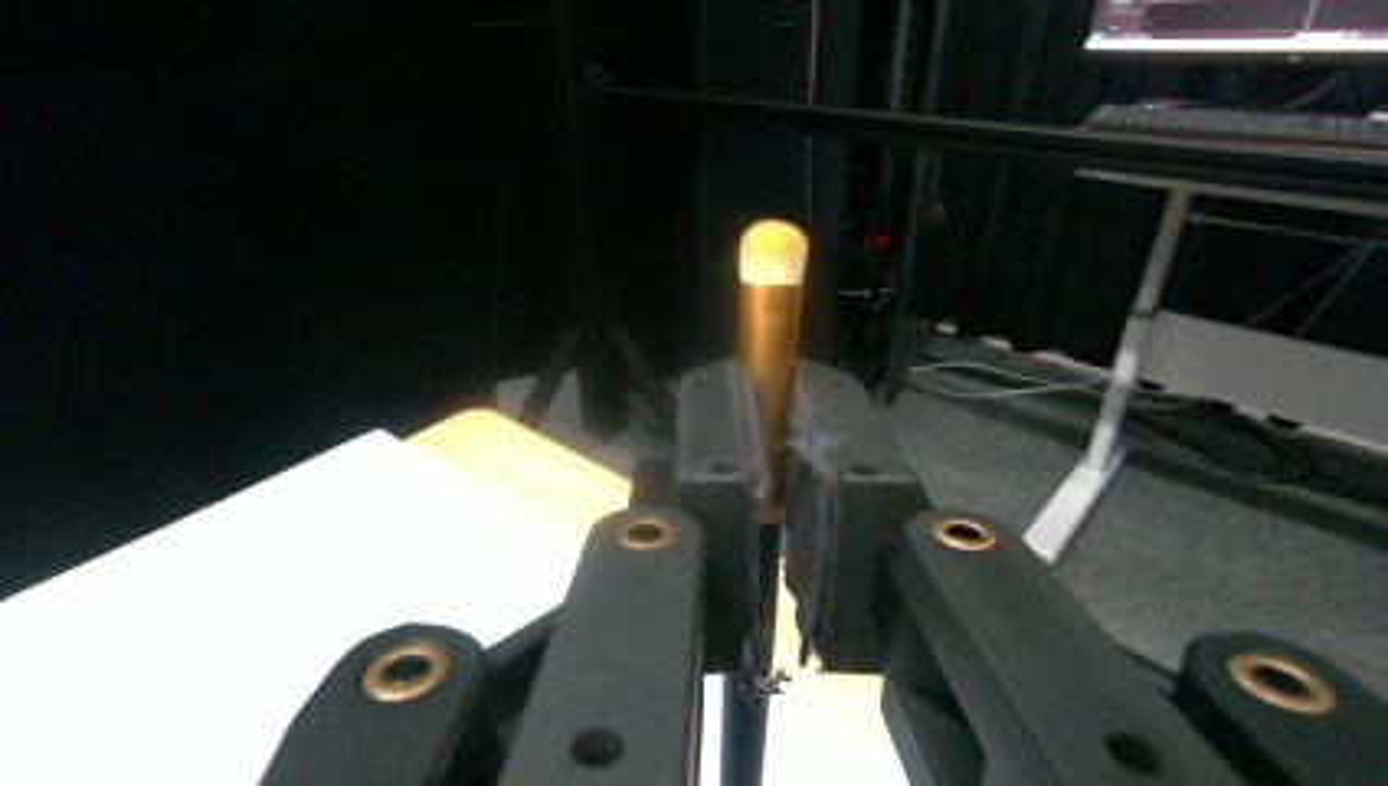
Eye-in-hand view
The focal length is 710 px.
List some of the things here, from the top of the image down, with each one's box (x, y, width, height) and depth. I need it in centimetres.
- black keyboard: [1084, 105, 304, 46]; 103.9 cm
- white metal desk: [1025, 170, 363, 390]; 124.1 cm
- white paper sheet: [0, 432, 579, 351]; 39.9 cm

